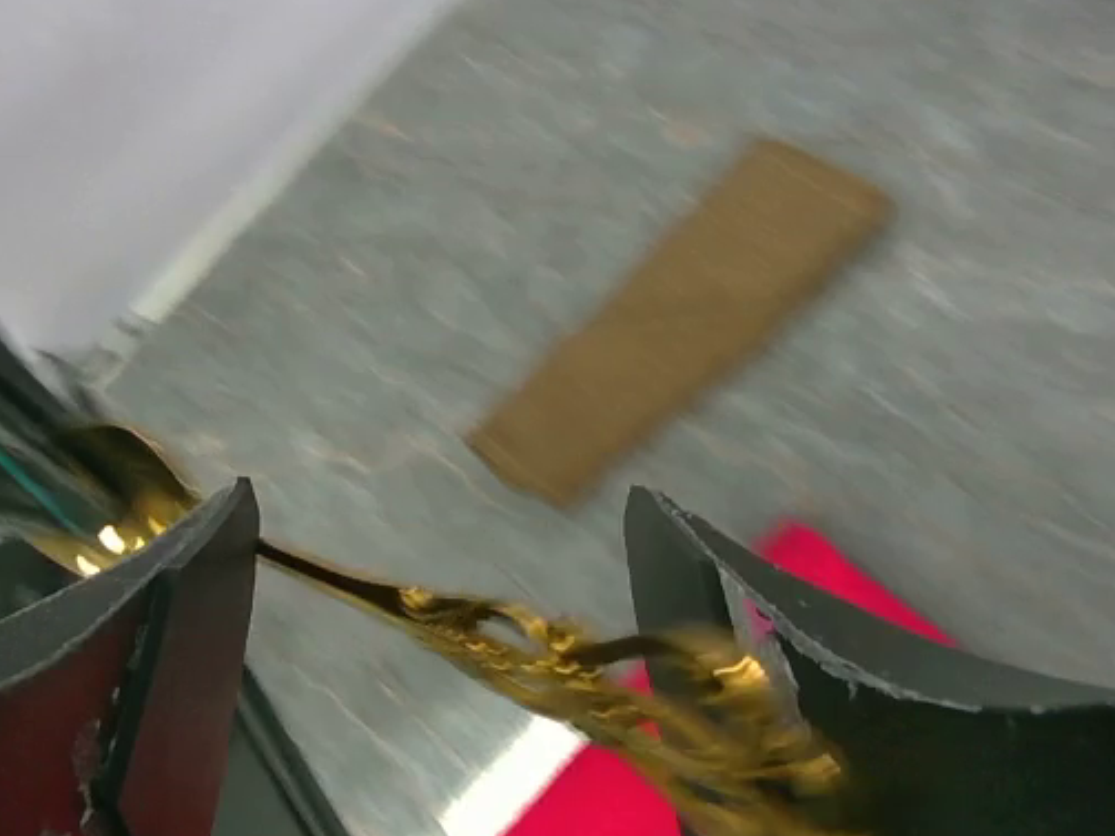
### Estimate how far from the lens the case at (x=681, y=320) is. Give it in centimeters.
49.7 centimeters

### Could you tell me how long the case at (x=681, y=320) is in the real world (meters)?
0.258 meters

